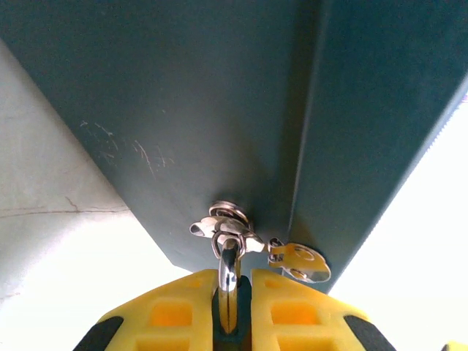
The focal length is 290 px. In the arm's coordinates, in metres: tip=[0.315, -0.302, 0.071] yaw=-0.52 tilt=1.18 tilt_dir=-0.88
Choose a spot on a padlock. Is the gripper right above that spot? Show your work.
Padlock: pixel (229, 267)
Going straight down, the gripper lands at: (105, 232)
Offset right in the picture ~ -0.006 m (measured in the arm's xy plane; from this camera angle, the point appears right of the landing spot)
Offset up in the picture ~ 0.024 m (measured in the arm's xy plane; from this camera angle, the point appears below the landing spot)
Picture right, in the arm's axes = (cos(yaw), sin(yaw)) = (cos(-0.52), sin(-0.52)) = (0.868, -0.497)
Picture up, in the arm's axes = (-sin(yaw), cos(yaw)) = (0.497, 0.868)
Move = offset right * picture right + offset up * picture up = -0.006 * (0.868, -0.497) + 0.024 * (0.497, 0.868) = (0.007, 0.024) m
Target = tip + move = (0.315, -0.302) + (0.007, 0.024) = (0.322, -0.278) m
Distance to move = sqrt(0.007**2 + 0.024**2) = 0.025 m
Lined up (within 0.02 m)? 0.025 >= 0.02, so no
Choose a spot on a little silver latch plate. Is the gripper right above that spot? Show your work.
Little silver latch plate: pixel (298, 263)
Going straight down, the gripper lands at: (105, 232)
Offset right in the picture ~ 0.009 m
Offset up in the picture ~ 0.012 m (measured in the arm's xy plane; from this camera angle, the point appears below the landing spot)
Picture right, in the arm's axes = (cos(yaw), sin(yaw)) = (cos(-0.52), sin(-0.52)) = (0.868, -0.497)
Picture up, in the arm's axes = (-sin(yaw), cos(yaw)) = (0.497, 0.868)
Move = offset right * picture right + offset up * picture up = 0.009 * (0.868, -0.497) + 0.012 * (0.497, 0.868) = (0.014, 0.006) m
Target = tip + move = (0.315, -0.302) + (0.014, 0.006) = (0.329, -0.296) m
Distance to move = sqrt(0.014**2 + 0.006**2) = 0.015 m
Lined up (within 0.02 m)? 0.015 < 0.02, so yes
